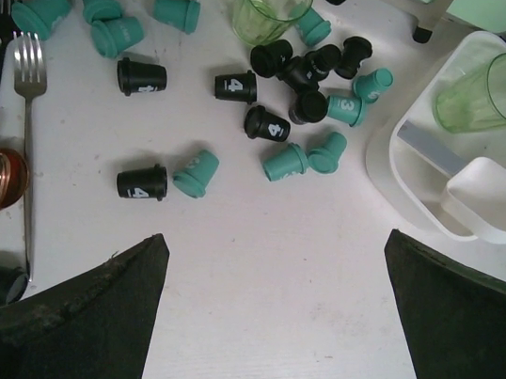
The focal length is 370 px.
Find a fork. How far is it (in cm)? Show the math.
Location: (29, 61)
Endpoints: (30, 35), (30, 279)
Apparent size = 279 - 35 = 244 px
Actual size ≈ 22.6 cm
Distance = focal length × actual size / apparent size = 370 × 22.6 / 244 = 34.3 cm
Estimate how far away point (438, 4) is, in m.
0.429
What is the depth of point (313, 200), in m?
0.423
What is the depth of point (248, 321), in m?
0.389
